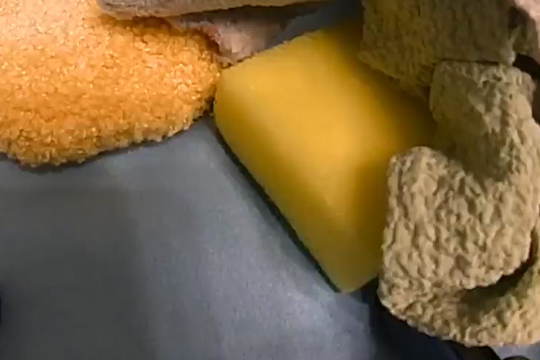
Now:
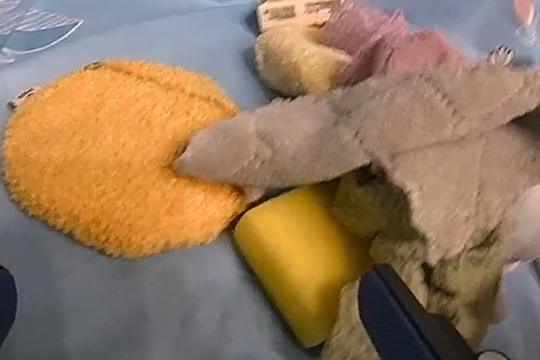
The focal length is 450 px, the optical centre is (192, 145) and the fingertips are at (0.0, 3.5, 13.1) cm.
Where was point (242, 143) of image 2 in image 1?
out of view
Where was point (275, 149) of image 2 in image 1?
out of view
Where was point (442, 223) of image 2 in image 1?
out of view
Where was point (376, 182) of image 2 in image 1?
out of view
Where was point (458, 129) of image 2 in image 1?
out of view
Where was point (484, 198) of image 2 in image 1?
out of view
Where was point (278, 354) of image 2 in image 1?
[300, 307]
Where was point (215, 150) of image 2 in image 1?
out of view
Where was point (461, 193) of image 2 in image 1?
out of view
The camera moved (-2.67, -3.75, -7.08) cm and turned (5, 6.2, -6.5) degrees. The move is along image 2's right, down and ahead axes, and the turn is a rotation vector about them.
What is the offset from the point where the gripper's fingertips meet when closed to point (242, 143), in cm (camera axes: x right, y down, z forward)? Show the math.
In image 1: out of view, so can't triangulate
Estimated depth ≈ 17.3 cm
Right of the camera = (x − centre x) × depth ÷ focal length = (242 − 192) × 17.3 ÷ 450 = 1.9 cm
Down from the camera = (y − centre y) × depth ÷ focal length = (143 − 145) × 17.3 ÷ 450 = -0.1 cm
From the fingertips = (right, down, depth) − fingertips = (1.9, -0.1, 17.3) − (0.0, 3.5, 13.1) = (1.9, -3.6, 4.2) cm
Between the fingers? no
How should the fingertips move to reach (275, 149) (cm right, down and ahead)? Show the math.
In image 1: out of view, so can't triangulate
Estimated depth ≈ 16.5 cm
Right of the camera = (x − centre x) × depth ÷ focal length = (275 − 192) × 16.5 ÷ 450 = 3.0 cm
Down from the camera = (y − centre y) × depth ÷ focal length = (149 − 145) × 16.5 ÷ 450 = 0.1 cm
From the fingertips = (right, down, depth) − fingertips = (3.0, 0.1, 16.5) − (0.0, 3.5, 13.1) = (3.0, -3.4, 3.4) cm
Between the fingers? no
